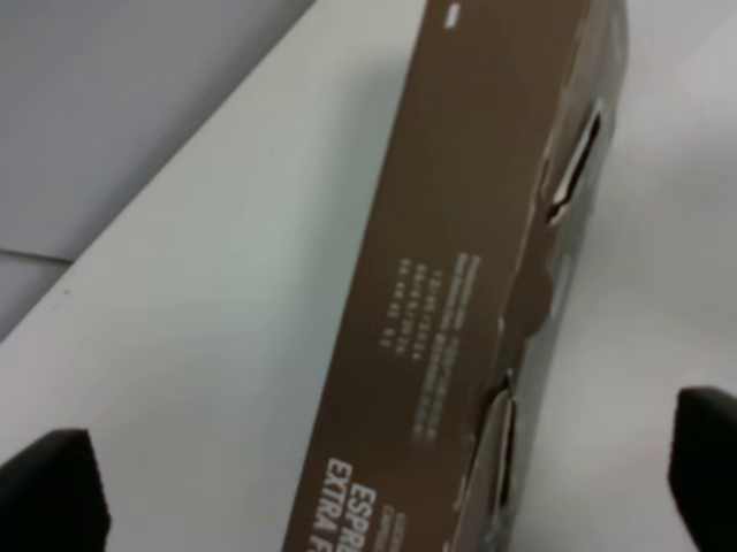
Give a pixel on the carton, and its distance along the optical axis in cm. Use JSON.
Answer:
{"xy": [461, 253], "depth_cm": 11.4}

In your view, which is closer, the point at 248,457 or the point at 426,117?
the point at 426,117

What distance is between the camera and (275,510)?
0.19 meters

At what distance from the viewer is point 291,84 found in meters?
0.21

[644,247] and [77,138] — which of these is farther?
[77,138]

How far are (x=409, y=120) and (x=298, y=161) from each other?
0.09 meters

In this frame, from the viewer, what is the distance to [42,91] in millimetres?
183

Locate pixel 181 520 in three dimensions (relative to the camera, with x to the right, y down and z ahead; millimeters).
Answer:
(-53, 72, 203)

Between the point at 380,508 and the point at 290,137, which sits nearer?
the point at 380,508

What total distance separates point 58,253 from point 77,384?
0.144ft

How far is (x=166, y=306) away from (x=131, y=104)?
0.06 meters

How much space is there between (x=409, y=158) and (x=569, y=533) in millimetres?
101

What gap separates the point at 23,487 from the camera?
87mm

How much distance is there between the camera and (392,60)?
204 millimetres

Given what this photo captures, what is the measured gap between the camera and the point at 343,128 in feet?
0.68

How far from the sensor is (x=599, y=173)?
0.17 metres

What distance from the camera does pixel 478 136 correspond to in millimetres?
116

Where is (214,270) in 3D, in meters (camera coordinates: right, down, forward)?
(-0.046, 0.000, 0.213)
